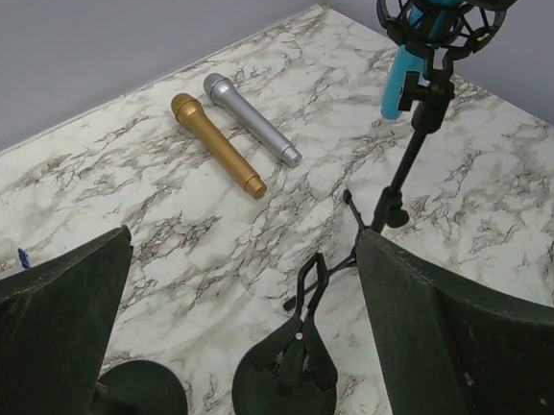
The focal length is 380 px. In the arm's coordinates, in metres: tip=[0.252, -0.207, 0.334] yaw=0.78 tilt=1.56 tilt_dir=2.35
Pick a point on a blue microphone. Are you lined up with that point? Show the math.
Blue microphone: at (406, 62)
Where the gripper would land if lowered vertically: (255, 397)
Error right in the picture ≈ 0.124 m
Error up in the picture ≈ 0.188 m
Picture right, in the arm's axes = (cos(yaw), sin(yaw)) = (cos(0.78), sin(0.78)) = (0.711, 0.703)
Picture up, in the arm's axes = (-sin(yaw), cos(yaw)) = (-0.703, 0.711)
Move = error right × picture right + error up × picture up = 0.124 × (0.711, 0.703) + 0.188 × (-0.703, 0.711) = (-0.044, 0.221) m
Goal = tip + move = (0.252, -0.207) + (-0.044, 0.221) = (0.208, 0.014) m
Distance to move = √((-0.044)² + 0.221²) = 0.225 m
Lined up (within 0.02 m)? 0.225 ≥ 0.02, so no
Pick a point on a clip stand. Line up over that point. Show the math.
Clip stand: at (285, 378)
Where the gripper would land if lowered vertically: (255, 397)
Error right in the picture ≈ 0.021 m
Error up in the picture ≈ -0.027 m, after correcting for the viewing angle (in raw pixels, the point is above the landing spot)
Picture right, in the arm's axes = (cos(yaw), sin(yaw)) = (cos(0.78), sin(0.78)) = (0.711, 0.703)
Picture up, in the arm's axes = (-sin(yaw), cos(yaw)) = (-0.703, 0.711)
Move = error right × picture right + error up × picture up = 0.021 × (0.711, 0.703) + (-0.027) × (-0.703, 0.711) = (0.034, -0.004) m
Goal = tip + move = (0.252, -0.207) + (0.034, -0.004) = (0.286, -0.211) m
Distance to move = √(0.034² + (-0.004)²) = 0.034 m
Lined up before the move (within 0.02 m)? 0.034 ≥ 0.02, so no
